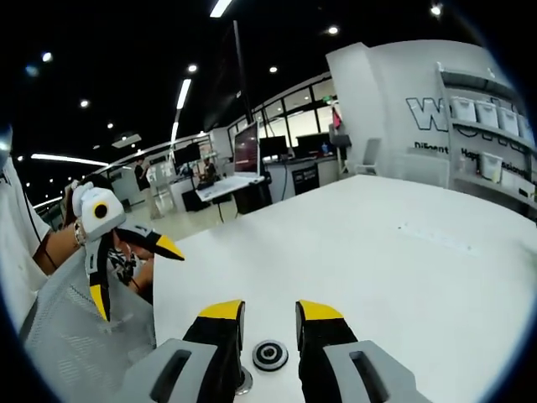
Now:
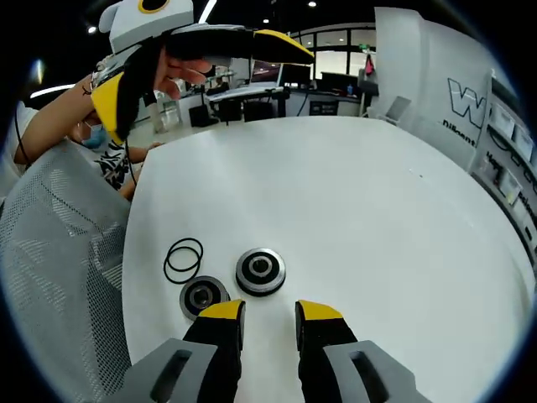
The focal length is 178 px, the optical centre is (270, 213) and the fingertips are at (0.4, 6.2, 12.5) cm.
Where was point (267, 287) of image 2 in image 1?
[275, 365]
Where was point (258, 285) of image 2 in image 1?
[268, 365]
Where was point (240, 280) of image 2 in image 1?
[256, 363]
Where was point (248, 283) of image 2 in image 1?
[262, 364]
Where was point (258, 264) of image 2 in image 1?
[267, 351]
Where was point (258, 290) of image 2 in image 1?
[269, 367]
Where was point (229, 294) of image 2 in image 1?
[249, 373]
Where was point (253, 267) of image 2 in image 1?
[264, 354]
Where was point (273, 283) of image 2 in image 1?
[279, 361]
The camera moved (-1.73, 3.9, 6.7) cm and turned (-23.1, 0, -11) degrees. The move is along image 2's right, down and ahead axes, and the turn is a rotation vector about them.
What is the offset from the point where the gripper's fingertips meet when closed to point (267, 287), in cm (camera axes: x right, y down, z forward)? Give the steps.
Match in image 1: (275, 365)
Lens distortion: too large to triangulate
Depth ≈ 13.2 cm
Right of the camera ≈ -0.3 cm
Down from the camera ≈ 5.9 cm
Offset = (right, down, depth) − fingertips = (-0.3, 5.9, 13.2) − (0.4, 6.2, 12.5) = (-0.7, -0.3, 0.7) cm
Between the fingers? maybe
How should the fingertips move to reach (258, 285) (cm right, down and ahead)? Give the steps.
Match in image 1: (268, 365)
Lens distortion: too large to triangulate
Depth ≈ 13.3 cm
Right of the camera ≈ -1.0 cm
Down from the camera ≈ 5.7 cm
Offset = (right, down, depth) − fingertips = (-1.0, 5.7, 13.3) − (0.4, 6.2, 12.5) = (-1.4, -0.5, 0.8) cm
Between the fingers? maybe
